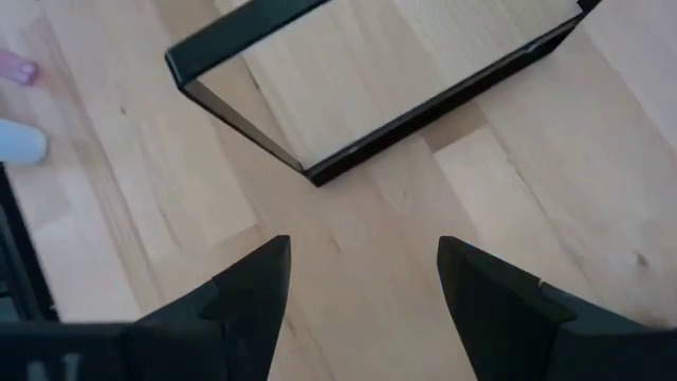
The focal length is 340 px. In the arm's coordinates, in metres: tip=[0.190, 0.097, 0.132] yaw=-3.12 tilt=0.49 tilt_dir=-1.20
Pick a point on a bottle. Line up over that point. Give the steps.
Bottle: at (22, 138)
Where the gripper would land: (389, 233)
Gap right in the image ≈ -0.291 m
Gap up in the image ≈ 0.074 m
Image right, in the arm's axes = (cos(yaw), sin(yaw)) = (cos(-3.12), sin(-3.12)) = (-1.000, -0.022)
Image up, in the arm's axes = (-sin(yaw), cos(yaw)) = (0.022, -1.000)
Move = gap right * image right + gap up * image up = -0.291 * (-1.000, -0.022) + 0.074 * (0.022, -1.000) = (0.293, -0.068) m
New position = tip + move = (0.190, 0.097) + (0.293, -0.068) = (0.483, 0.029) m
Distance to move = sqrt(0.293^2 + (-0.068)^2) = 0.301 m
Lined up before the move (within 0.02 m)? 0.301 >= 0.02, so no
